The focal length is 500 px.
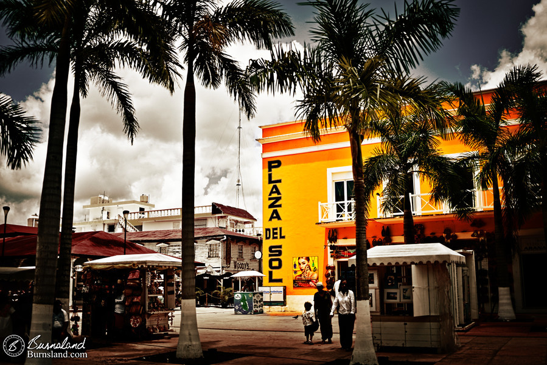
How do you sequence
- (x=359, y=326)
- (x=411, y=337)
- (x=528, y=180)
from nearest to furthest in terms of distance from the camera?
1. (x=359, y=326)
2. (x=411, y=337)
3. (x=528, y=180)

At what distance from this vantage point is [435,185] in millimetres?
16828

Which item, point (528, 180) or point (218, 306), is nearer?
point (528, 180)

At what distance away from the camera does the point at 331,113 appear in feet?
33.8

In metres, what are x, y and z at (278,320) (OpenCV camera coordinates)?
(0.20, 5.70, 20.59)

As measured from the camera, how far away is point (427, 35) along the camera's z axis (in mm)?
10070

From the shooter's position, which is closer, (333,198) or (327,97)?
(327,97)

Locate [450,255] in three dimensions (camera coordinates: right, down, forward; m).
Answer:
(3.80, 1.57, 10.73)

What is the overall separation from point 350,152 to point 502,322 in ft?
33.9

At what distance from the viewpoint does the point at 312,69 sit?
33.5 feet

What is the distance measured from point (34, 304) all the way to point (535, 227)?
60.6ft

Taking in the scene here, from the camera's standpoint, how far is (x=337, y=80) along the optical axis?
366 inches

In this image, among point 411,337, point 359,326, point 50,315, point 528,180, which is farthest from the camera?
point 528,180

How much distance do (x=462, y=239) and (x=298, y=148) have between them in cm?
892

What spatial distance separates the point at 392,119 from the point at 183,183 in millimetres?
4520

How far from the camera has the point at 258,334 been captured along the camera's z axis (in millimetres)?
15477

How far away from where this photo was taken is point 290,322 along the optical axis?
19594 mm

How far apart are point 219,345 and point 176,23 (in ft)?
25.9

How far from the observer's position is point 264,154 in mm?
26047

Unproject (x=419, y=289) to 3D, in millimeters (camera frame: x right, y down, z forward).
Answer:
(3182, 2327, 10898)

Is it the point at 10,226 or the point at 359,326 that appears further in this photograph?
the point at 10,226

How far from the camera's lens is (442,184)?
16.3m

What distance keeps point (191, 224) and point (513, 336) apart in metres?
9.07
